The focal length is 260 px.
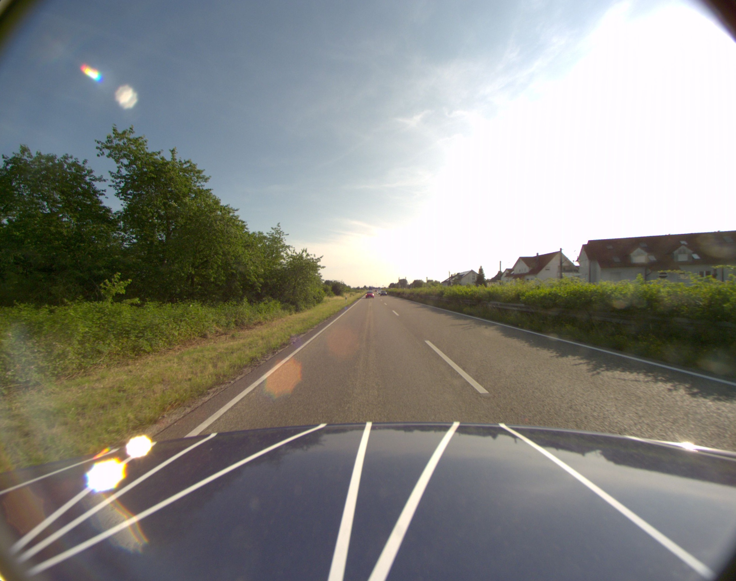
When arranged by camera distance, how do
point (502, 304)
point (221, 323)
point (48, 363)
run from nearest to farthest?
point (48, 363) < point (502, 304) < point (221, 323)

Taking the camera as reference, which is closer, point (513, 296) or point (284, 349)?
point (284, 349)

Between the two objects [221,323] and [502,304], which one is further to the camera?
[221,323]

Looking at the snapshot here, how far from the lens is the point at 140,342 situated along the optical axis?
821 cm

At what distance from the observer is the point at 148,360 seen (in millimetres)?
7953

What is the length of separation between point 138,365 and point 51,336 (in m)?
1.96

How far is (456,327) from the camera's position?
11.0m

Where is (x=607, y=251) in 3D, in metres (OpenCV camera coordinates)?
(43.17, -7.67, 46.95)

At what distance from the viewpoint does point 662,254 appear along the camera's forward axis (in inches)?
1702

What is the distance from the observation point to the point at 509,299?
39.5 ft

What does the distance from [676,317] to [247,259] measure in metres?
19.5

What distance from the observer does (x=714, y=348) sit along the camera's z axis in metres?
4.78

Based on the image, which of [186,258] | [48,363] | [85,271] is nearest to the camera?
[48,363]

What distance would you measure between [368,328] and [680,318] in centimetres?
898

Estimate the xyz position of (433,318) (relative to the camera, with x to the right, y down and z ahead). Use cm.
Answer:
(355, 140, 1434)

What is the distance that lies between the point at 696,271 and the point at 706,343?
57.9 m

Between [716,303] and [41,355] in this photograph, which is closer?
[716,303]

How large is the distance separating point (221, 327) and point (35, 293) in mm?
10621

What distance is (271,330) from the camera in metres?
12.0

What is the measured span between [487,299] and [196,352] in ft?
44.5

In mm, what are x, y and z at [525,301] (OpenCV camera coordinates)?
(6339, 315, 10524)

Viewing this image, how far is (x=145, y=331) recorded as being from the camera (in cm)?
813

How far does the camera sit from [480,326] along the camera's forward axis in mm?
10995
